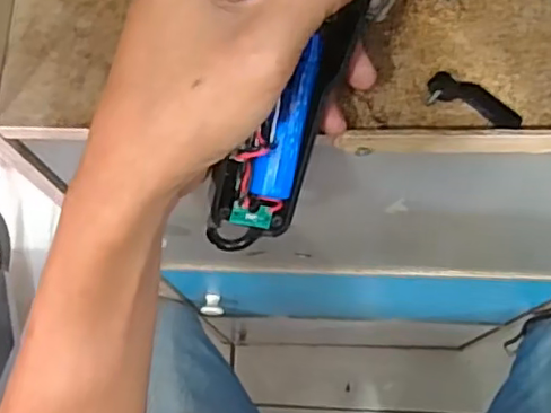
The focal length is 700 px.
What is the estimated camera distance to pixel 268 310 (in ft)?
2.56

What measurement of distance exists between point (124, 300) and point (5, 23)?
0.476ft

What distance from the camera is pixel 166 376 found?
0.65 m

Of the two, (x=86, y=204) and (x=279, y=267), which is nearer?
(x=86, y=204)

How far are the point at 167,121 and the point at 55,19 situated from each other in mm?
120

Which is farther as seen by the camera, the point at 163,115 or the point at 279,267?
the point at 279,267

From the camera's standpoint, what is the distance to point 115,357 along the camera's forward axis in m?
0.30

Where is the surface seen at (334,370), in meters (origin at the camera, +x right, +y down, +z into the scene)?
(0.097, 0.270, 1.146)

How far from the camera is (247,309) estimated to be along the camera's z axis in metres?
0.77

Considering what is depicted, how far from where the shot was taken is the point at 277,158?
29.0 cm

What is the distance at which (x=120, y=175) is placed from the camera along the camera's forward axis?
10.21 inches

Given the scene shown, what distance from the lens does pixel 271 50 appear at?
0.788 ft

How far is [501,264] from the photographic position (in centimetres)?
57.9

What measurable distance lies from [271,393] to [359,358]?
0.521ft

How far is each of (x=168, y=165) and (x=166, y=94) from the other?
0.087 feet

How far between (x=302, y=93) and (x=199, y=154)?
54mm

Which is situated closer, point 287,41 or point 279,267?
point 287,41

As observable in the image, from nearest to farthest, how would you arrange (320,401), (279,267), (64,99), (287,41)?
(287,41)
(64,99)
(279,267)
(320,401)

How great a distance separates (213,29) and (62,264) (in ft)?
0.35

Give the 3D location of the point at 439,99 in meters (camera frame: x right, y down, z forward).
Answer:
(0.072, -0.047, 0.308)

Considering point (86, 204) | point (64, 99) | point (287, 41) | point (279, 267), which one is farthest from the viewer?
point (279, 267)

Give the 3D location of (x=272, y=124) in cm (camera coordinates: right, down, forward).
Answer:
(-0.1, -3.3, 28.2)

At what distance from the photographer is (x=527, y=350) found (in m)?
0.70
